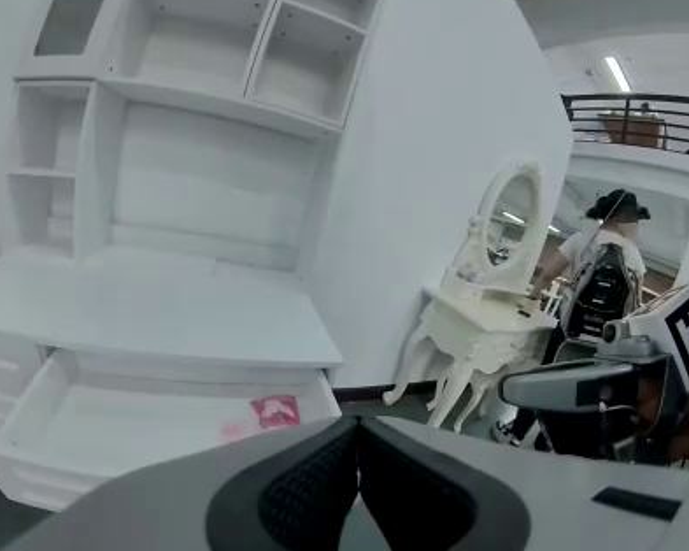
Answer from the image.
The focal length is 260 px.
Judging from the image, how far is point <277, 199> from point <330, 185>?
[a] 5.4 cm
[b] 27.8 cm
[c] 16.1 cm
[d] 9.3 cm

[b]

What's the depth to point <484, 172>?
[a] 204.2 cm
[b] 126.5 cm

[b]

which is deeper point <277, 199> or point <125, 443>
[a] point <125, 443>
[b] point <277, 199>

[b]

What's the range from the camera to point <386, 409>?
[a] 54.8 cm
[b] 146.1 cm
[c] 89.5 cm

[b]

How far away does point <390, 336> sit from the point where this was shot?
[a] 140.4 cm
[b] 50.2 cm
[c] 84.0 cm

[a]

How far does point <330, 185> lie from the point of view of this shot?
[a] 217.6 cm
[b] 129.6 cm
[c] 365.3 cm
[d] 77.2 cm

[d]

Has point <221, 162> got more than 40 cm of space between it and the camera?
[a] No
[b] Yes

[b]

